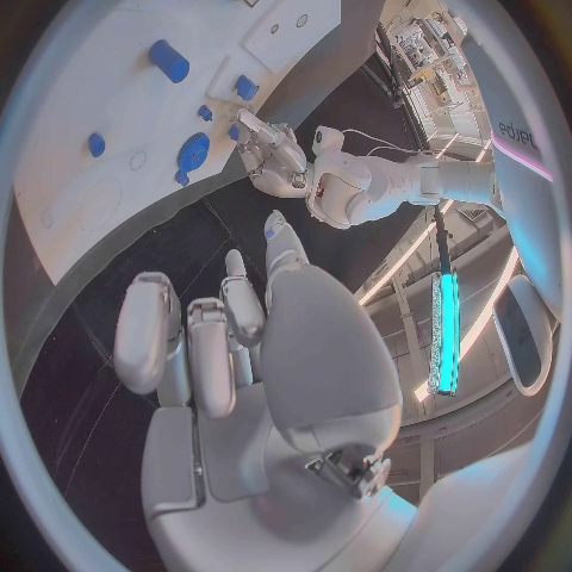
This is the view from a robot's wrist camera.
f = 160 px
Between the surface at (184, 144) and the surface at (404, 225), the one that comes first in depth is the surface at (184, 144).
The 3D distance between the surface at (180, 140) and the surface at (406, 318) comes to 2.814 m.
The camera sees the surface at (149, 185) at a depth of 0.173 m.
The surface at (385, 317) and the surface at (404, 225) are 1.764 m apart.
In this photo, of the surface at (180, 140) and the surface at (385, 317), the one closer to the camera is the surface at (180, 140).
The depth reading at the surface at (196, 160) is 0.207 m.
